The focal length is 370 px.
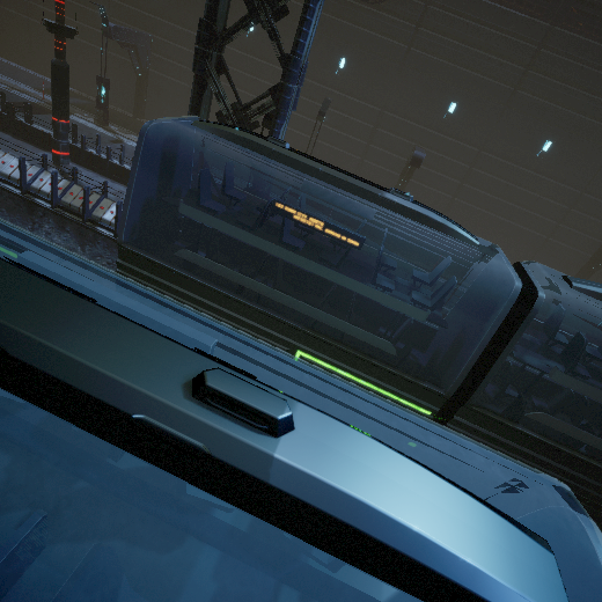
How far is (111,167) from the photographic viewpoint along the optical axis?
51.2ft

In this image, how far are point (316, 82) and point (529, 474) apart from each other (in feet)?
71.2

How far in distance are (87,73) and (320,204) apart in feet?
60.5

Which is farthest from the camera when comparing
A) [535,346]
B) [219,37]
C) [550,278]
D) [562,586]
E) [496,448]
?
[550,278]

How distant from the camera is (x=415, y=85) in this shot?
20498mm

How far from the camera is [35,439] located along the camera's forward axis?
327 centimetres

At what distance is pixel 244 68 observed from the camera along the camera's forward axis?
22.2m

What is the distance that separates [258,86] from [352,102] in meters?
5.83

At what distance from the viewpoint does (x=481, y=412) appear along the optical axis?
773 cm

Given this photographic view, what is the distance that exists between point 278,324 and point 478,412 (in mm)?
4599

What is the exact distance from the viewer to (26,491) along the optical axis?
118 inches

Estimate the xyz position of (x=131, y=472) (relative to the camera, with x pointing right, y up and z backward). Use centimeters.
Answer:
(-149, -150, -324)

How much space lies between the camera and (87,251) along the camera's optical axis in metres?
12.2

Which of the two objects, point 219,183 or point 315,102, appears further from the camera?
point 315,102

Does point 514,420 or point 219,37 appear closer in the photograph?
point 514,420

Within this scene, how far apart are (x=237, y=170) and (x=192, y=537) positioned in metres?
22.4

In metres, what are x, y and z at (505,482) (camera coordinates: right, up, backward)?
(4.71, -4.17, -8.56)

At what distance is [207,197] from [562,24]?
21143 millimetres

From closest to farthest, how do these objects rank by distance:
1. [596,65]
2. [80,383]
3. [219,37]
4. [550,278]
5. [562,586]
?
[80,383], [562,586], [219,37], [596,65], [550,278]

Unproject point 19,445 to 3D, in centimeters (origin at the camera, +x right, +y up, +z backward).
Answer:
(-249, -127, -326)

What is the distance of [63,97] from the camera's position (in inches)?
524

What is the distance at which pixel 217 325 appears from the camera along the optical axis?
28.4ft
